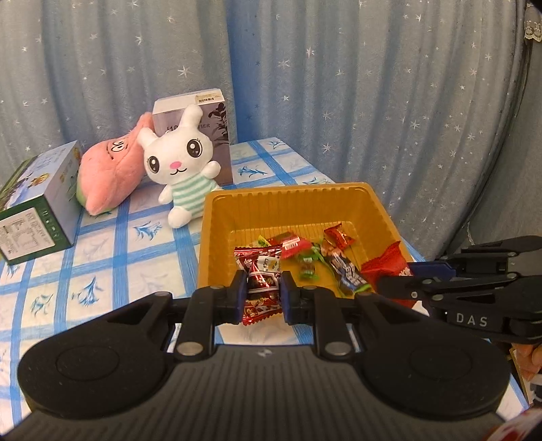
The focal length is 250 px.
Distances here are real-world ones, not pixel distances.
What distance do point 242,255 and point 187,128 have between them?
307 millimetres

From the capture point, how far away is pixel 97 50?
44.6 centimetres

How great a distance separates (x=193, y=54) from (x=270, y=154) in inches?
12.59

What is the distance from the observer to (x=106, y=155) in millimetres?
424

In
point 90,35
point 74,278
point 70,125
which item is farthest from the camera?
point 70,125

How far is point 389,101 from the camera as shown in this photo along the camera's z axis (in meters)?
0.69

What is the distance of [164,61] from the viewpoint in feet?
1.60

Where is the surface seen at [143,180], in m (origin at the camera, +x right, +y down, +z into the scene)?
(-0.292, -0.083, 0.559)

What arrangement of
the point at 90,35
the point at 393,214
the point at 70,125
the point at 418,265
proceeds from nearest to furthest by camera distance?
1. the point at 418,265
2. the point at 90,35
3. the point at 70,125
4. the point at 393,214

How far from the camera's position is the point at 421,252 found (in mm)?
1199

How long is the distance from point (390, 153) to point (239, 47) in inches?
24.87

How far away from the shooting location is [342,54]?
571 millimetres

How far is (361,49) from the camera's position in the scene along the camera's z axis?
1.770 feet

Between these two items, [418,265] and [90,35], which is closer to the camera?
[418,265]

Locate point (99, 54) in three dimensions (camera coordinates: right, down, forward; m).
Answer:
(-0.435, -0.422, 0.458)

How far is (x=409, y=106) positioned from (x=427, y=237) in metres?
0.75

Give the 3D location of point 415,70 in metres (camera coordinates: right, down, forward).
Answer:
(0.496, -0.473, 0.623)

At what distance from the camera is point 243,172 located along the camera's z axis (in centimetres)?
57.0

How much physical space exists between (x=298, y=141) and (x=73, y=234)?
0.64 m

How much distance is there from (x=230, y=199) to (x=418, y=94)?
0.76 meters

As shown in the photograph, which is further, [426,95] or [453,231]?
[453,231]

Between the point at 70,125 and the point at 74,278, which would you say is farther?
the point at 70,125

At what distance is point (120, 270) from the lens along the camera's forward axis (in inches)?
14.08
